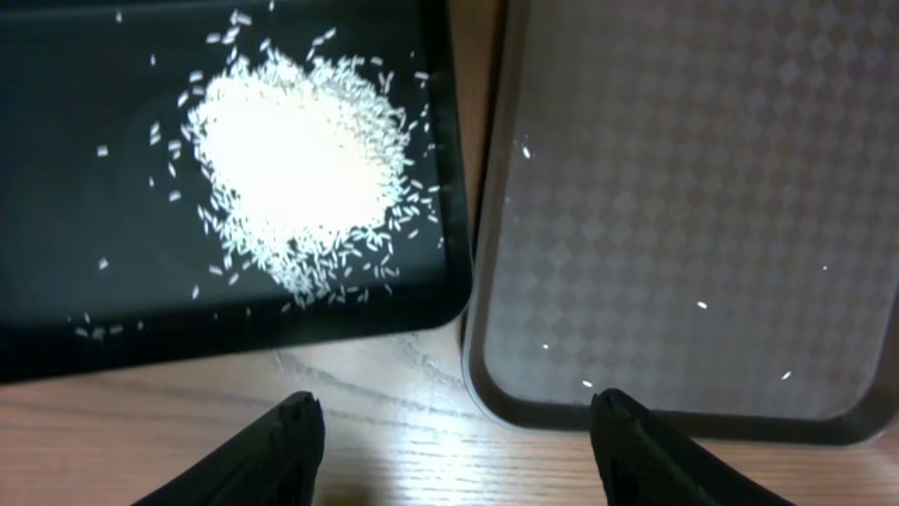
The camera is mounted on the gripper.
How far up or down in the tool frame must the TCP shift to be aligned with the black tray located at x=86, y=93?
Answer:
Shift 0.04 metres up.
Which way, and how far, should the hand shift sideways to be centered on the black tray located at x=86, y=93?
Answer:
Estimate: 0.19 metres to the left.
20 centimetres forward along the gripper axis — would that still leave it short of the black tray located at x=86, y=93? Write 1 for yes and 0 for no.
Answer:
0
